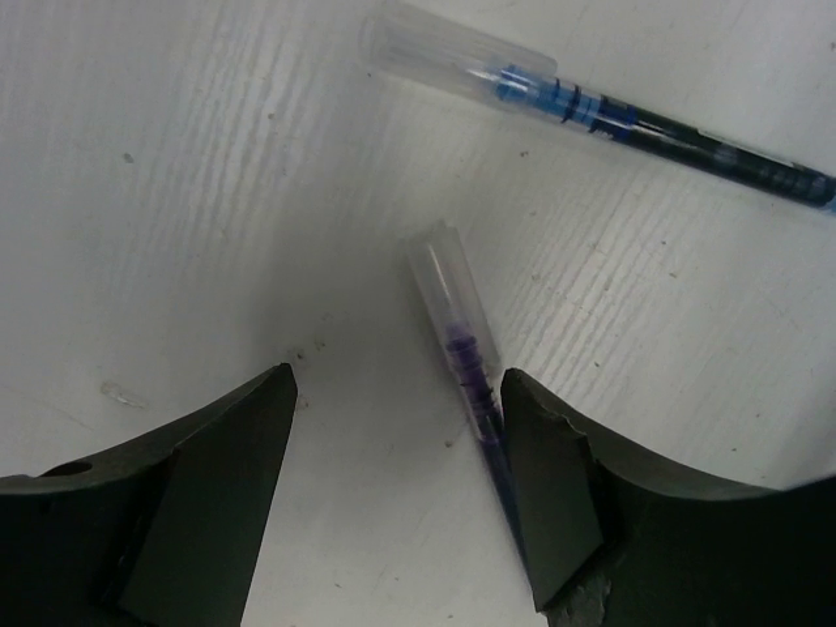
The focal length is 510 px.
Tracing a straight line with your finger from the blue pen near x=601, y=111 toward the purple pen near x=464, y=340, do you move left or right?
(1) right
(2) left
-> 2
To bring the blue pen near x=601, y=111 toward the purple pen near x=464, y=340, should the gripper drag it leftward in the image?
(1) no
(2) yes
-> 2
